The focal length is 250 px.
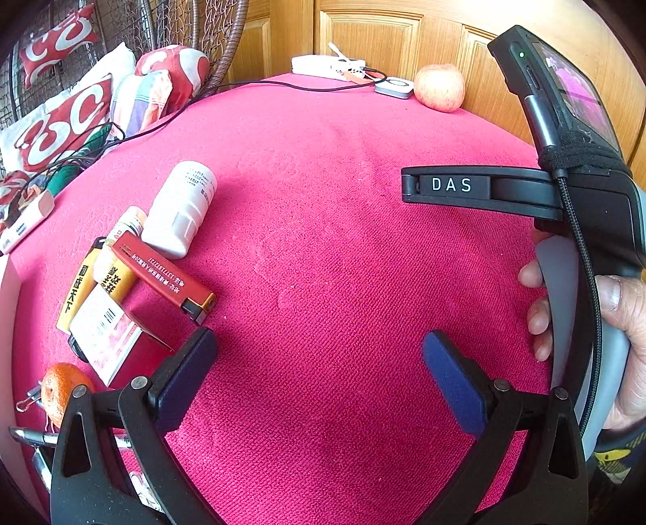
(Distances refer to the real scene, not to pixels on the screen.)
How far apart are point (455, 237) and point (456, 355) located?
101 mm

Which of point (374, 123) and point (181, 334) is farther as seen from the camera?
point (374, 123)

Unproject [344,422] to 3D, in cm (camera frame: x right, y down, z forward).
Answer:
(1.1, 6.9, 9.3)

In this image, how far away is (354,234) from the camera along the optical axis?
0.15 metres

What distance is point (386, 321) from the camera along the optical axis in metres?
0.12

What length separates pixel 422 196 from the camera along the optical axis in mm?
112

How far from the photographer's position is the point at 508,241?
155 millimetres

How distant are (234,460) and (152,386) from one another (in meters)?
0.05

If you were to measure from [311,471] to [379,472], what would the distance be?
3.0 centimetres

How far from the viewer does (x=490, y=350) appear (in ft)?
0.35

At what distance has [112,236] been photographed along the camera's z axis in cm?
13.0

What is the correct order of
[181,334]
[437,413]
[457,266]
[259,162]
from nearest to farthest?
[437,413] < [181,334] < [457,266] < [259,162]

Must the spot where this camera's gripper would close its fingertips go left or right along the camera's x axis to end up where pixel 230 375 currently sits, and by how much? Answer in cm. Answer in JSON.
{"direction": "left", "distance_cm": 4.2}

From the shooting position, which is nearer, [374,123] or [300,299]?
[300,299]

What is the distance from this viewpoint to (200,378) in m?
0.09

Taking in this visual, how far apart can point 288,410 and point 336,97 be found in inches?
15.30

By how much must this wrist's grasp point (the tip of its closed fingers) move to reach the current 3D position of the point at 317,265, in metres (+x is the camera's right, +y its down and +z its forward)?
(-0.001, -0.034, 0.011)

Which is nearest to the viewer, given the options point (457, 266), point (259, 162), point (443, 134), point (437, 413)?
point (437, 413)

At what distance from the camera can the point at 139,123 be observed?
0.979ft

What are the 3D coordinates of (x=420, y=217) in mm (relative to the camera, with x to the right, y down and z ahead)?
(72, -34, 166)

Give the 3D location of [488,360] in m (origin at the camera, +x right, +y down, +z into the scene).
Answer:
(0.092, 0.052, 0.105)

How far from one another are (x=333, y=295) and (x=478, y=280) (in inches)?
3.70

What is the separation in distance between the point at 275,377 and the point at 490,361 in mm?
114

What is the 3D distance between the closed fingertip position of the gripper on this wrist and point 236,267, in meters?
0.06

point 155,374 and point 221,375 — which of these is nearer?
point 155,374

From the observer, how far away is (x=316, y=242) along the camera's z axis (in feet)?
0.49

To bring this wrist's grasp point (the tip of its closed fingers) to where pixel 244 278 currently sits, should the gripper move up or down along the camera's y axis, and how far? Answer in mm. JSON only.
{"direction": "up", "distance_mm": 27}
